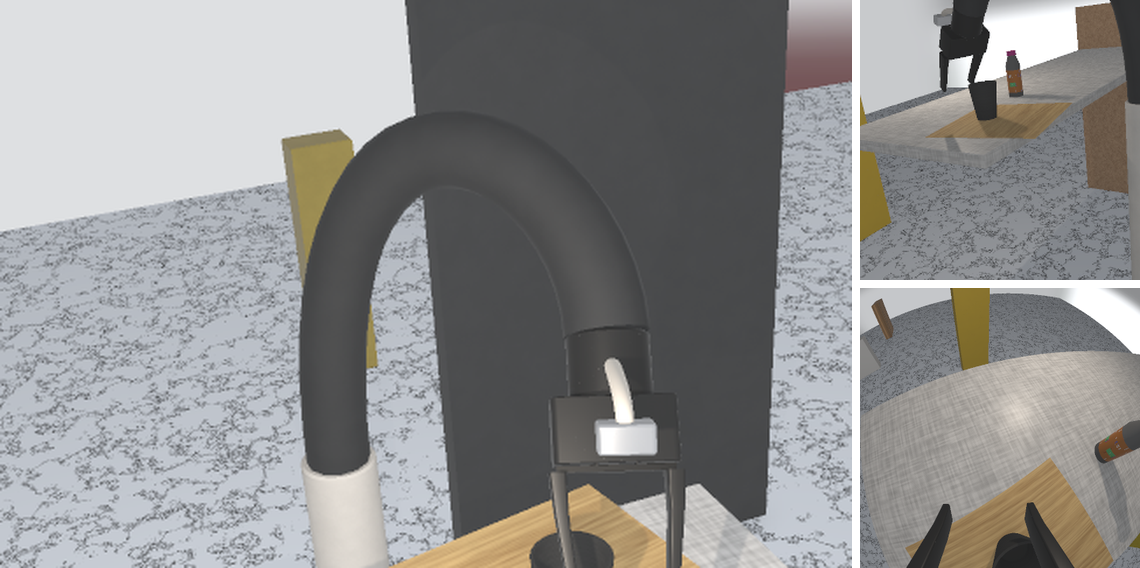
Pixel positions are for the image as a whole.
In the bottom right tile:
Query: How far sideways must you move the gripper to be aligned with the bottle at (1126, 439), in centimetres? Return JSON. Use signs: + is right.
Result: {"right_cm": 21.9}
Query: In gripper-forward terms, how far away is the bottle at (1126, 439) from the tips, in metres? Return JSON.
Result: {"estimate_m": 0.049}
